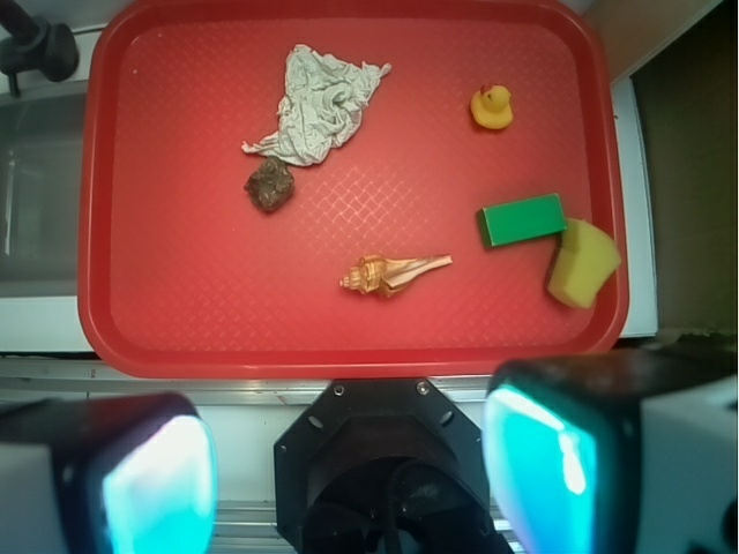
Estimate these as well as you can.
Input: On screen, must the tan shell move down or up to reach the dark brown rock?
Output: Up
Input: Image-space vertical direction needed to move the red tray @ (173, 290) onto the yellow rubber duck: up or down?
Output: Up
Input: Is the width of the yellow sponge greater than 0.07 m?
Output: No
